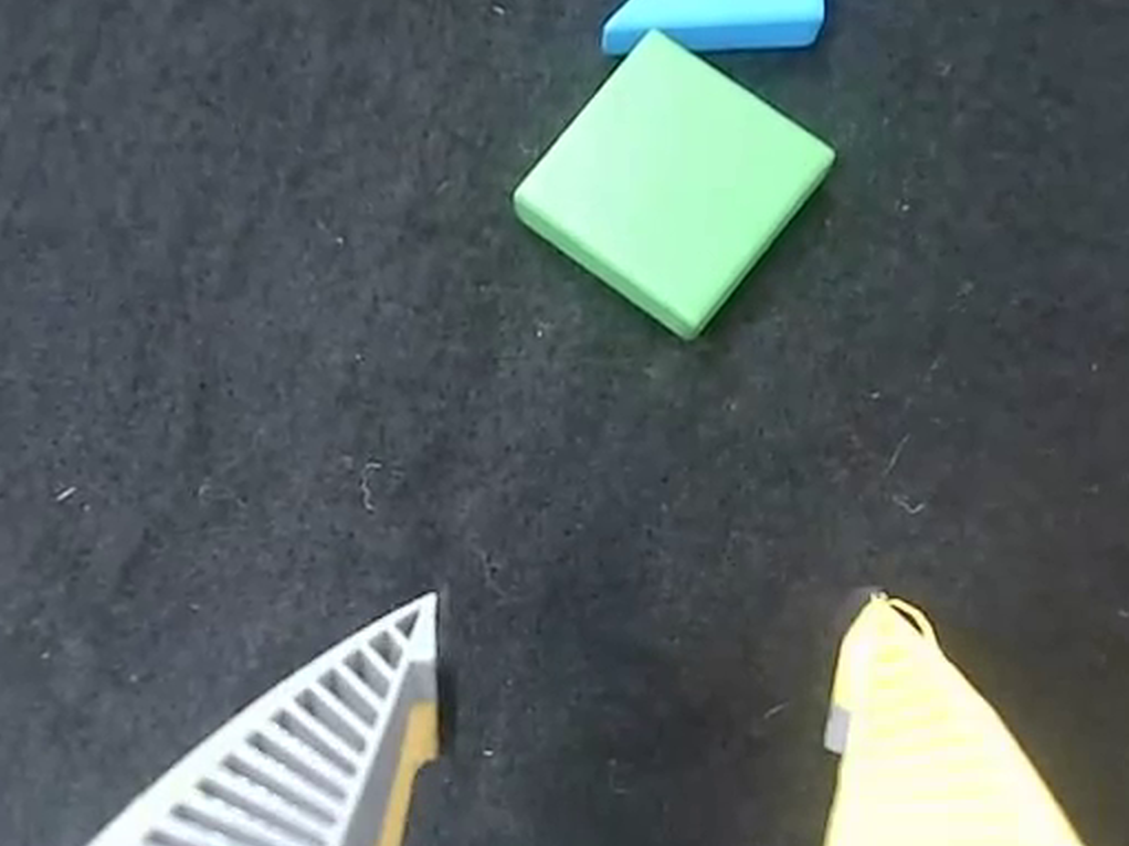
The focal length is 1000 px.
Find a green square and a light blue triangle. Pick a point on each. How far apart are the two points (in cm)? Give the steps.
Green square: at (677, 180), depth ≈ 15.4 cm
Light blue triangle: at (721, 7), depth ≈ 16.1 cm
Offset across the image ≈ 3.0 cm
Depth offset = 16.1 - 15.4 = 0.7 cm
Straight-line distance = sqrt(offset across the image^2 + depth offset^2) = sqrt(3.0^2 + 0.7^2) = 3.1 cm
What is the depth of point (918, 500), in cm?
15.0
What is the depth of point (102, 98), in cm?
17.5
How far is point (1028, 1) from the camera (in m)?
0.16
